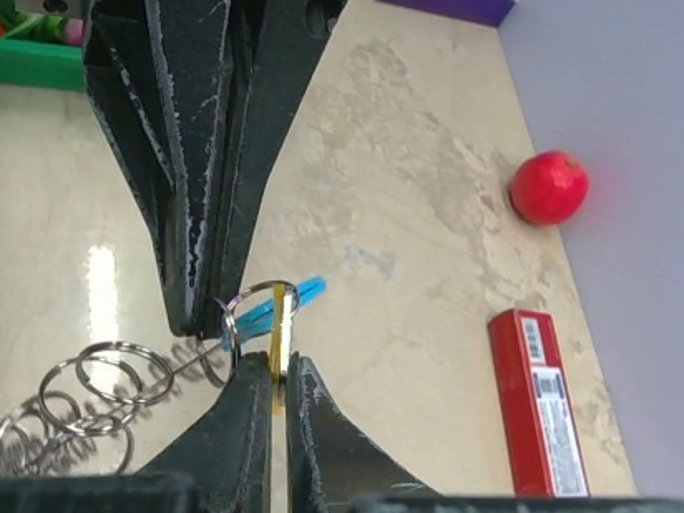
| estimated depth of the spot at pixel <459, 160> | 755 mm |
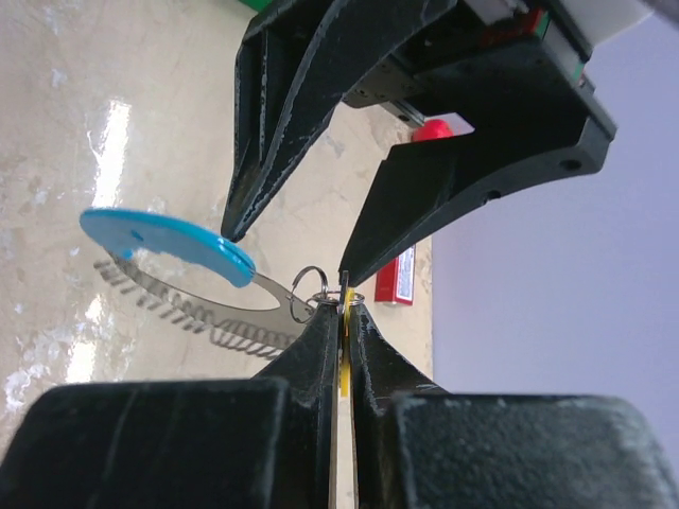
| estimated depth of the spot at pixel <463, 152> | 171 mm |
